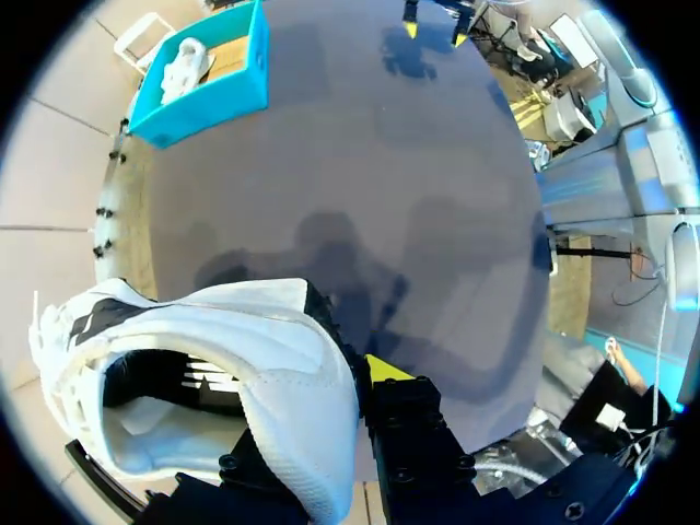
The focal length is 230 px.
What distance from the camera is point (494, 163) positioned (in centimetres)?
42.1

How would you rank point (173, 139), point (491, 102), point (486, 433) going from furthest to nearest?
point (486, 433) > point (491, 102) > point (173, 139)

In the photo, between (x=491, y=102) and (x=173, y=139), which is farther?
(x=491, y=102)

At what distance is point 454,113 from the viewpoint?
1.347 ft

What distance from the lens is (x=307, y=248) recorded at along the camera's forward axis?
0.41 m

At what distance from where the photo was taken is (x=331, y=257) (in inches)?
16.42

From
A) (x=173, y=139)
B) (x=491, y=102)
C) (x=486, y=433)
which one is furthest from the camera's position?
(x=486, y=433)

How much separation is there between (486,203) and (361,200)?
0.28m

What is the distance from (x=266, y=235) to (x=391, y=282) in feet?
0.81

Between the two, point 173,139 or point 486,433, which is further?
point 486,433

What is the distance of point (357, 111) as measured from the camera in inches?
15.83

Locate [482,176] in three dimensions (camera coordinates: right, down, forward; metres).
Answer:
(0.297, -0.201, 0.422)

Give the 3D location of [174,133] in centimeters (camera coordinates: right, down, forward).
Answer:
(-39.6, -30.4, 34.7)

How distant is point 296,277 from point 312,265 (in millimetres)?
36

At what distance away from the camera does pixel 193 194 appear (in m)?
0.40

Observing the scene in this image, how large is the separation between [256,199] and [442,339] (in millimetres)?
465

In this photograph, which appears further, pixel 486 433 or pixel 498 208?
pixel 486 433

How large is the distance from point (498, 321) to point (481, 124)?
1.555 ft

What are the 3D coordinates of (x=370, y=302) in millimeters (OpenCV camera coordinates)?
(40, 65, 425)

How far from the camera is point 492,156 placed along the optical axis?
420 millimetres

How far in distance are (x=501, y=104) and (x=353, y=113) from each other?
43.4 centimetres

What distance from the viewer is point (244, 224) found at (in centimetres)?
40.6

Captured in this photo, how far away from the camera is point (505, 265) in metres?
0.43
